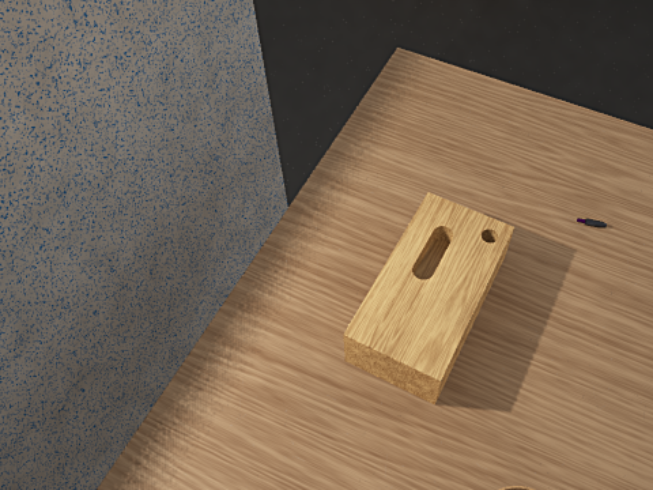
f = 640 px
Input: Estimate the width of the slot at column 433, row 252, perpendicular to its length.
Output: 25 millimeters.
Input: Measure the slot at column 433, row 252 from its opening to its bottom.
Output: 28 millimeters.
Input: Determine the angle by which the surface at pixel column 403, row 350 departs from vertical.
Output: 90 deg.
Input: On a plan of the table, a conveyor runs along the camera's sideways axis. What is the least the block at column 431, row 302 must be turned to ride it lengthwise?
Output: 60 deg.
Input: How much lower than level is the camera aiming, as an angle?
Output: 56 deg.
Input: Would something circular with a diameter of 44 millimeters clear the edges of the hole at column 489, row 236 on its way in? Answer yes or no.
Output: No.
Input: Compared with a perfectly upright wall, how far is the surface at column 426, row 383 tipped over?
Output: 0 deg.
